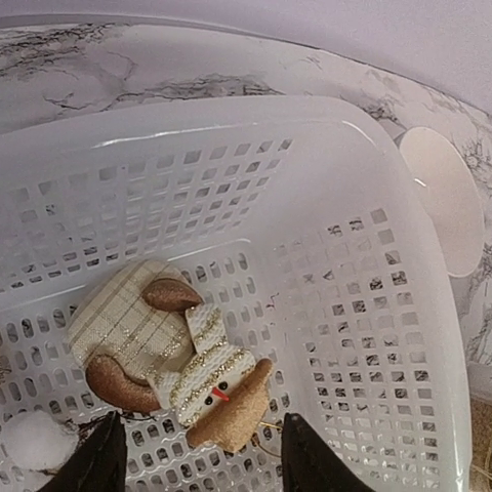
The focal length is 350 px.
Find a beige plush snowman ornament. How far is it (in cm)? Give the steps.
Pixel: (210, 381)
Edge pixels: (132, 410), (221, 311)
Apparent size = √((221 - 132)² + (410 - 311)²) = 133 px
Physical size ≈ 7.0 cm
Depth = focal length · physical size / apparent size = 350 · 7.0 / 133 = 18.4 cm
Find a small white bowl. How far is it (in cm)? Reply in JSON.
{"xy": [445, 187], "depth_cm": 24.2}
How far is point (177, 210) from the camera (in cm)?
15.9
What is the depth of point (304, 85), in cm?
26.7
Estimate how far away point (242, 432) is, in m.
0.18
